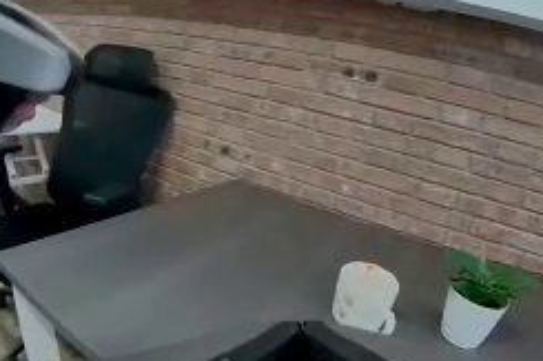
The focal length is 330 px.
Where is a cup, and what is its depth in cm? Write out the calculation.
Position in the image: (366, 289)
Opposite edges: (335, 290), (394, 302)
Span in the image = sqrt((394 - 335)^2 + (302 - 290)^2) = 60 px
Real span: about 9.6 cm
Distance = focal length * real span / span in the image = 330 * 9.6 / 60 = 52.8 cm
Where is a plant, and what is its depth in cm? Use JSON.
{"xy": [484, 282], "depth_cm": 50.6}
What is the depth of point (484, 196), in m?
0.906
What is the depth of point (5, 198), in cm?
102.1
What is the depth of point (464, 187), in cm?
92.4
